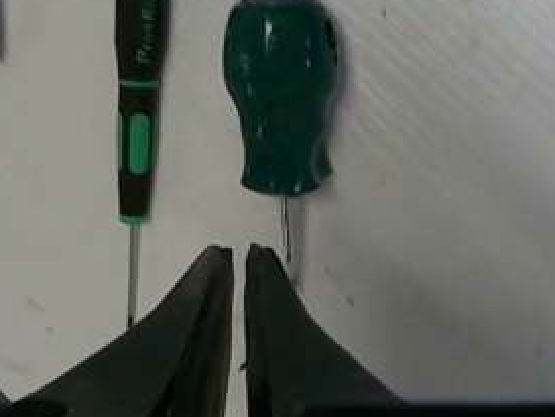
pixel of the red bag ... can't see any red bag
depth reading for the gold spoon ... not in the image
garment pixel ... not in view
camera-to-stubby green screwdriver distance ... 22.4 centimeters
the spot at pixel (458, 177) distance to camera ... 24.1 centimeters
